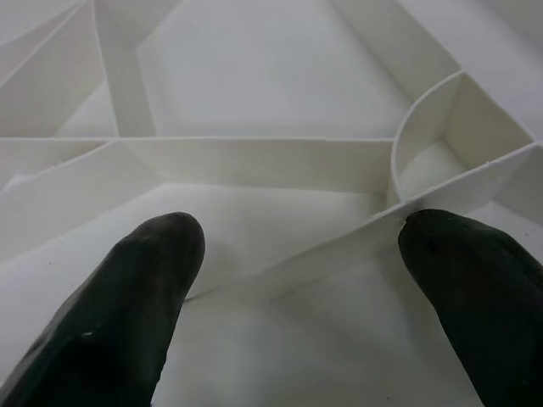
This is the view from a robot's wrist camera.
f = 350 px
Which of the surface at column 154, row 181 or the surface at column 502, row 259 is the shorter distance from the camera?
the surface at column 502, row 259
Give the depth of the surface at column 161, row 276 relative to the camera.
0.07 m
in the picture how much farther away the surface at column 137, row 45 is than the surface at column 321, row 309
0.10 m
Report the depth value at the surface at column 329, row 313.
0.11 m
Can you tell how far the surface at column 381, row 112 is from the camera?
0.14 m
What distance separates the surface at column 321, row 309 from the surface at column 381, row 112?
0.08 m
